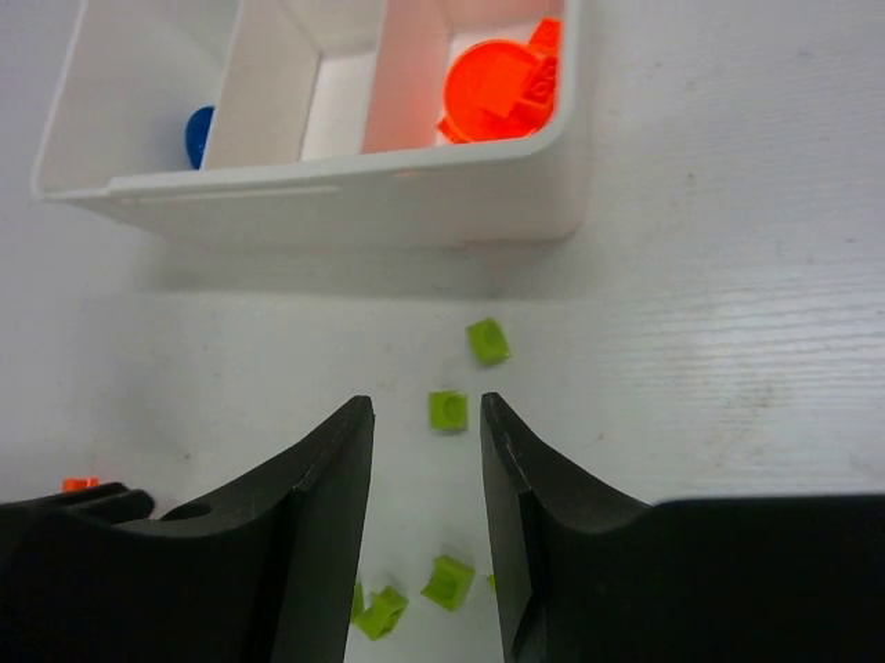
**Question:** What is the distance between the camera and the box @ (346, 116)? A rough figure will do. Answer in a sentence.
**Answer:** The distance between the lens and the box is 31 centimetres.

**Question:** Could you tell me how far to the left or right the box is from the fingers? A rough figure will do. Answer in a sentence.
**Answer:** To be in line with the box, the fingertips should slide 5 centimetres to the left.

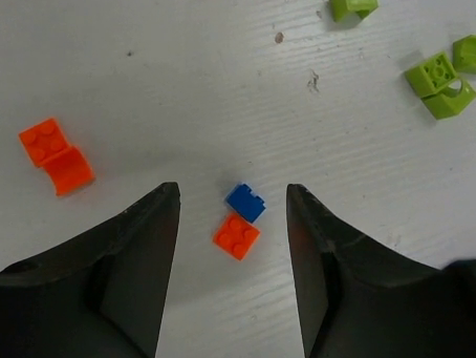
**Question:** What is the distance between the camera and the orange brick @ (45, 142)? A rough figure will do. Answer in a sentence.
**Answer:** The distance between the lens and the orange brick @ (45, 142) is 17 centimetres.

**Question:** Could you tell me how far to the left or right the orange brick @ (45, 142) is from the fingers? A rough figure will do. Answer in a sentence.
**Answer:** To be in line with the orange brick @ (45, 142), the fingertips should slide 8 centimetres to the left.

